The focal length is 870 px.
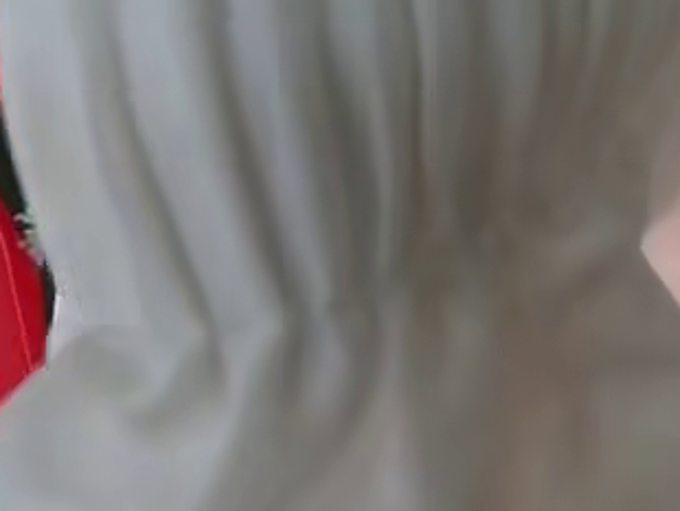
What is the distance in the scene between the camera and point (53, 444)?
80mm

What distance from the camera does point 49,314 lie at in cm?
35.7

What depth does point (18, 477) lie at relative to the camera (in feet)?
0.254

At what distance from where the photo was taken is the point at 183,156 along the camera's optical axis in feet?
0.268

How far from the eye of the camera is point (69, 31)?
0.083m

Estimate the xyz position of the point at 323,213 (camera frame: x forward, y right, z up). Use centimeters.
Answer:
(8.2, -0.1, 0.4)

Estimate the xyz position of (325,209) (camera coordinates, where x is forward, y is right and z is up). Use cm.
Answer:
(8.1, -0.1, 0.4)

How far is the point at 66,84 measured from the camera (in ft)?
0.276

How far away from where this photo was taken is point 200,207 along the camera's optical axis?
8.2cm

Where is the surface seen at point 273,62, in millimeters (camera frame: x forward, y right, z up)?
(79, -6, 17)

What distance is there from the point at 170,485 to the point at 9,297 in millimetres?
298

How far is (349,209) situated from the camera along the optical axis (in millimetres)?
81

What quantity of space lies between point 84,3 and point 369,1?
26mm

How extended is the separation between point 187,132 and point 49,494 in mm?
34

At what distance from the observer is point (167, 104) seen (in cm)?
8.1
